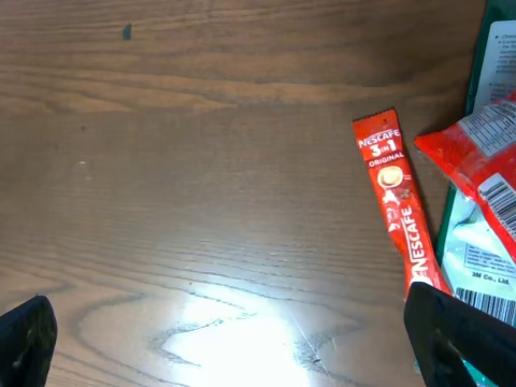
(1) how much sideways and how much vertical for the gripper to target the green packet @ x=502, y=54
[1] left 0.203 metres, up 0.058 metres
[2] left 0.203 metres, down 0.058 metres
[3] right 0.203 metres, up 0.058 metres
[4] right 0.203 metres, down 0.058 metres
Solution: 3
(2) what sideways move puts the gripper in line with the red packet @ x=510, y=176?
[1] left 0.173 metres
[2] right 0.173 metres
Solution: 2
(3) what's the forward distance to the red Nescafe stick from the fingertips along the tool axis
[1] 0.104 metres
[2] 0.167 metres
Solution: 2
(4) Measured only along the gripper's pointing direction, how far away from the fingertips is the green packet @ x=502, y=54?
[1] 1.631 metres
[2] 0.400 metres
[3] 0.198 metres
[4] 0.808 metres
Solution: 3
